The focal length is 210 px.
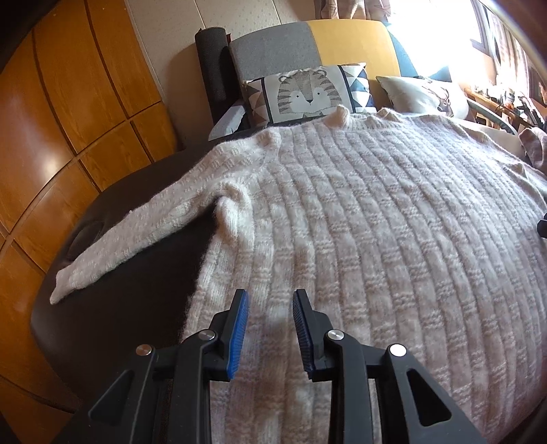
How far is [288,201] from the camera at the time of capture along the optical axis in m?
0.20

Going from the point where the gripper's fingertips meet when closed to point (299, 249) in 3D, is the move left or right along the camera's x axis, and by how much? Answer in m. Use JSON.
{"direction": "right", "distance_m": 0.023}

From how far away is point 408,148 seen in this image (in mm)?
208

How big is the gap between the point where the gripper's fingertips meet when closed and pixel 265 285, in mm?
18

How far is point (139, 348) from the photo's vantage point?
0.06 meters

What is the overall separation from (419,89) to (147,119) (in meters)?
1.31

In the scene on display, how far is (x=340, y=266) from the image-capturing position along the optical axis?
0.460 ft

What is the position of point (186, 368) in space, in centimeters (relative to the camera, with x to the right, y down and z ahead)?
(-2.8, 4.3, 5.7)

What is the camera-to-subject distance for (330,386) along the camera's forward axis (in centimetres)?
9.1

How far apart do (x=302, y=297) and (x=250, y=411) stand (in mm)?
76

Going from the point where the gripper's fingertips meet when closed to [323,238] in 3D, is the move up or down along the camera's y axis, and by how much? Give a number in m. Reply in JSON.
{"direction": "up", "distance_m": 0.035}

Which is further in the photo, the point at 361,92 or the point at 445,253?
the point at 361,92

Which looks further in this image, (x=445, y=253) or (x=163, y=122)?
(x=163, y=122)

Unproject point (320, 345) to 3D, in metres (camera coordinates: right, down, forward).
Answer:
(0.020, 0.041, 0.072)

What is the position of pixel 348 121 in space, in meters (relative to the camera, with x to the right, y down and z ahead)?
(0.129, -0.191, 0.285)

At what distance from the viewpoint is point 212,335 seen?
0.08 meters

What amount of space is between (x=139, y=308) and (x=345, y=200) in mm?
222

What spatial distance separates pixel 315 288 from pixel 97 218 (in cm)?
52.5

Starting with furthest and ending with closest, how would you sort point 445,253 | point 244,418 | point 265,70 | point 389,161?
point 265,70 > point 389,161 > point 445,253 > point 244,418

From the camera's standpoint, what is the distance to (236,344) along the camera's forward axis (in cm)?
8.0

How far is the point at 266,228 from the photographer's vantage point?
0.602ft

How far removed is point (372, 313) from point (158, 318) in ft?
0.55

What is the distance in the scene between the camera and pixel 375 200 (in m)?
0.17

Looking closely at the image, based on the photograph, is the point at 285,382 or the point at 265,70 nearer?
the point at 285,382

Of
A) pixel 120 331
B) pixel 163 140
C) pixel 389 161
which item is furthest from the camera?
pixel 163 140

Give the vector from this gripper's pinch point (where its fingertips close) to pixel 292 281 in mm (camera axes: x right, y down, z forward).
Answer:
(16, -5, 15)

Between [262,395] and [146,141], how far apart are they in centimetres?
115.3
